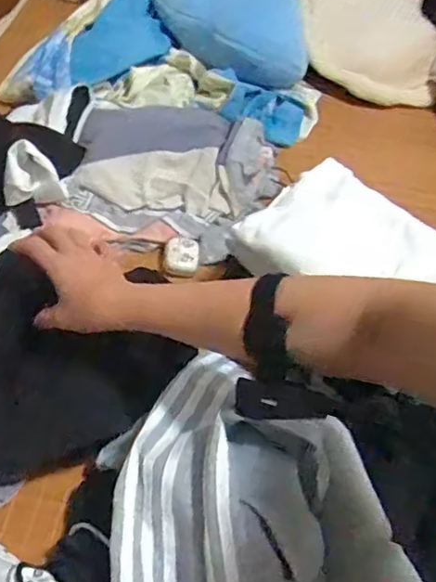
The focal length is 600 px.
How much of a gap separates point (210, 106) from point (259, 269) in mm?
489

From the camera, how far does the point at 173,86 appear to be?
109.1 cm

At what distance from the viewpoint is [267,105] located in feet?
3.817

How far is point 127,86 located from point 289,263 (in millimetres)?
619

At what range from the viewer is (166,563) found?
48.7cm

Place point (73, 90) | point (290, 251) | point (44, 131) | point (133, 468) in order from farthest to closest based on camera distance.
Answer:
1. point (73, 90)
2. point (44, 131)
3. point (290, 251)
4. point (133, 468)

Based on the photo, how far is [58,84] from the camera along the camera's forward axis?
111.0 centimetres

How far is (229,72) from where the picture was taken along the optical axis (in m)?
1.104

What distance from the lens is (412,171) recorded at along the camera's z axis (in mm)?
1199

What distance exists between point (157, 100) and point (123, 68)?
0.109 meters

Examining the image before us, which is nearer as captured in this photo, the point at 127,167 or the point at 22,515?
the point at 22,515

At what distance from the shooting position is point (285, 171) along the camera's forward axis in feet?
3.598

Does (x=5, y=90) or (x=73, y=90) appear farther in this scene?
(x=5, y=90)

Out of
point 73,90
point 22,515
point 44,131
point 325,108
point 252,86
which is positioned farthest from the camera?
point 325,108

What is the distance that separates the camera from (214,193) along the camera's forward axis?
92.1 cm

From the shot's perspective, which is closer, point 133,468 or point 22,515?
point 133,468

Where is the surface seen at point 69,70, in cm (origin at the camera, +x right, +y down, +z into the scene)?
(-28.3, -42.2, 109.7)

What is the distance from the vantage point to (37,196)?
0.854 metres

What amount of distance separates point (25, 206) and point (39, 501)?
17.45 inches

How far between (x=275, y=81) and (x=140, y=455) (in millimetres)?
877

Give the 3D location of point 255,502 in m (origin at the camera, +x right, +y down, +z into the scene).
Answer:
(0.027, 0.159, 0.468)

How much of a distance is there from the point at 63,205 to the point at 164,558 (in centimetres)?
53.5

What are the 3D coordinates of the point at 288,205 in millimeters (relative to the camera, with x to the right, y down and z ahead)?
(80, -99, 695)
